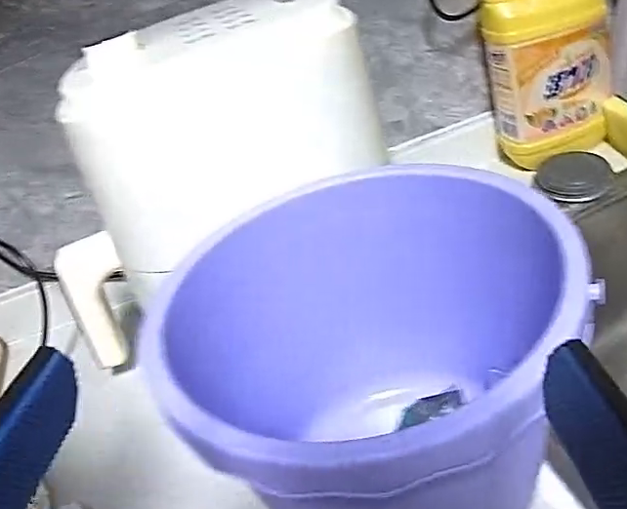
distance camera point column 524, row 28
1. 12.4 in
2. 20.4 in
3. 33.5 in
2.
What distance is there between point column 202, row 498 and point column 153, row 230?
1. 7.3 in
2. 3.7 in
1.
What's the camera-distance offset of point column 153, row 230 beyond point column 577, row 297?
1. 5.4 in
2. 10.8 in
1.
In this picture, how far from the camera is point column 36, row 126?
1. 76.6 in
2. 20.2 in
3. 39.3 in
4. 10.3 in
2.
How far back from the lens is point column 202, row 498?
1. 15.0 in
2. 8.4 in
3. 26.6 in
1.
